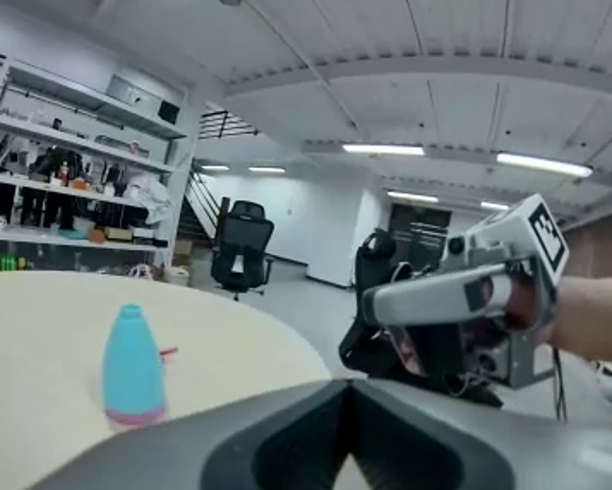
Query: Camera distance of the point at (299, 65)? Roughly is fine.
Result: The camera is 2.6 meters from the point at (299, 65).
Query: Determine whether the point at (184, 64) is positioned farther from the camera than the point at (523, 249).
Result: Yes
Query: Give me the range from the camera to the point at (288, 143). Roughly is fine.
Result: 4.6 meters from the camera.
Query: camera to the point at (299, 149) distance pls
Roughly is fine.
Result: I'd say 4.8 meters.
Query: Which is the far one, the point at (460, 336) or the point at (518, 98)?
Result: The point at (518, 98), I'd say.
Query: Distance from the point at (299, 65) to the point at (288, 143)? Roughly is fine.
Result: Approximately 2.1 meters.
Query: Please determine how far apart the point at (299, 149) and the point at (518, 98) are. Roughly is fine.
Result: Estimated: 3.7 meters.
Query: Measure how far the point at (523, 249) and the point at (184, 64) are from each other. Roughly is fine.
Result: Roughly 3.8 meters in a straight line.
